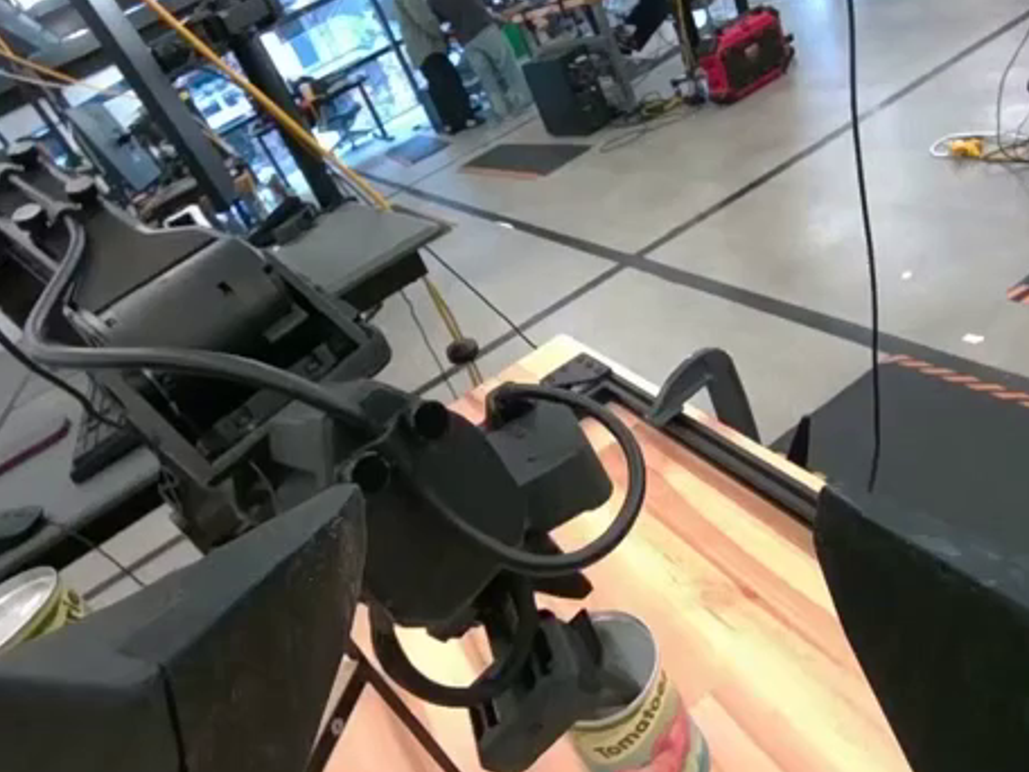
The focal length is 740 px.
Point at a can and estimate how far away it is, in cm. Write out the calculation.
Pixel: (639, 743)
Edge pixels: (574, 736), (673, 687)
Size in the image = √((673 − 574)² + (736 − 687)²) = 110 px
Physical size ≈ 4.9 cm
Distance from the camera = focal length × physical size / size in the image = 740 × 4.9 / 110 = 33.0 cm
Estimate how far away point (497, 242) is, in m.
4.04
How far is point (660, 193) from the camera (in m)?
3.68
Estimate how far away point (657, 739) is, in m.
0.33
